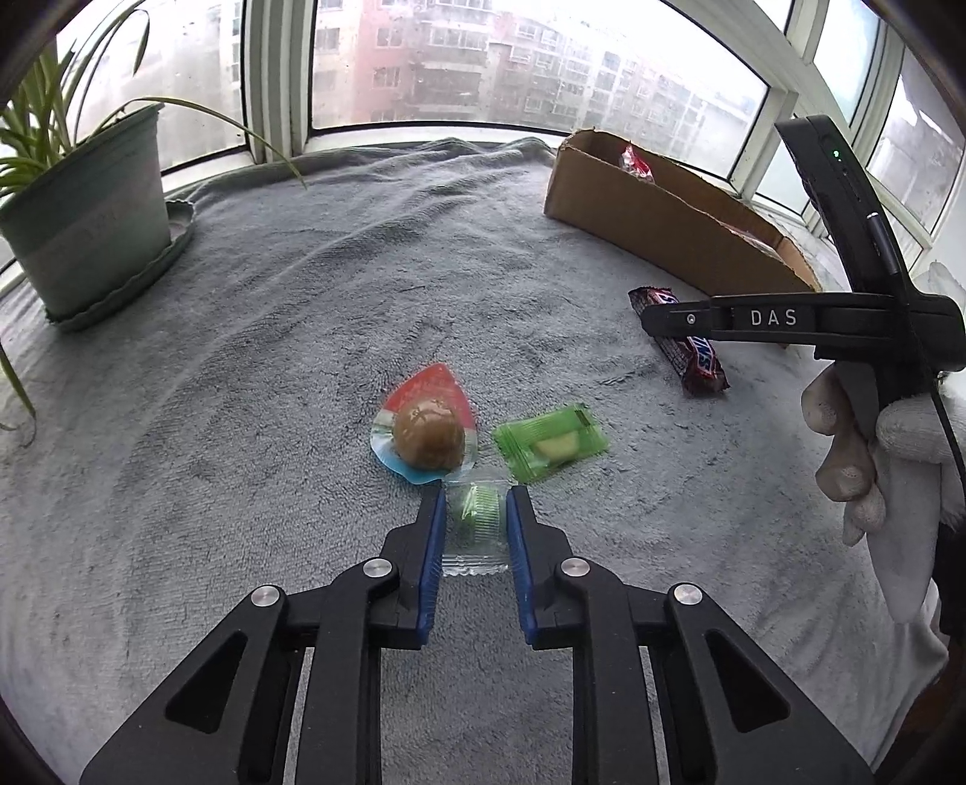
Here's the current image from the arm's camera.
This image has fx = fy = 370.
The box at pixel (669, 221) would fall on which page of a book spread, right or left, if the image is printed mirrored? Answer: left
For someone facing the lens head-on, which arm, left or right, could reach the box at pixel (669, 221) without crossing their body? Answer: left
